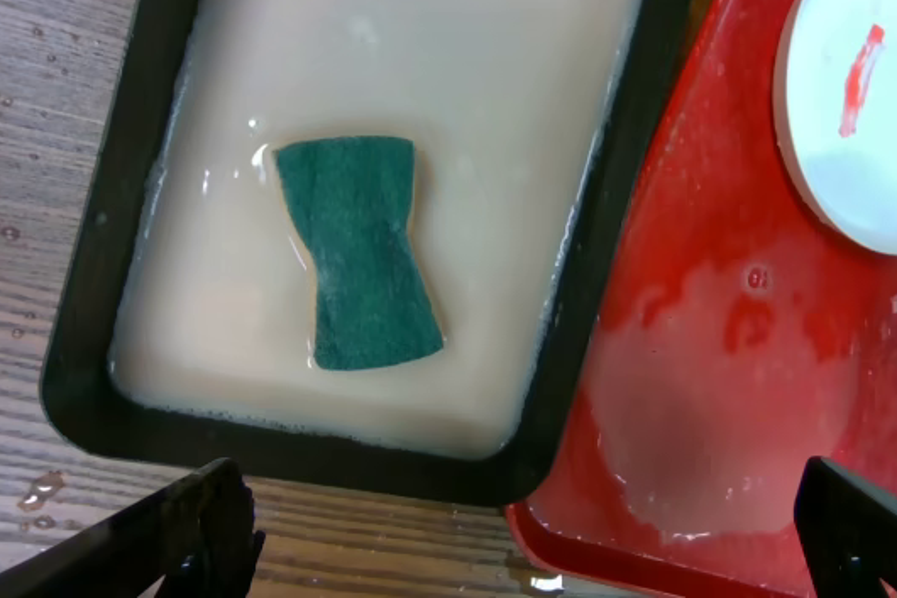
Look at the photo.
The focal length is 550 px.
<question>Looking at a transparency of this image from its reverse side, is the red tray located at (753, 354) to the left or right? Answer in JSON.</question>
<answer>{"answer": "left"}</answer>
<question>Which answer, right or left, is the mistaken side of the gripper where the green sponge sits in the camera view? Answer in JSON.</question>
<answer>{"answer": "right"}</answer>
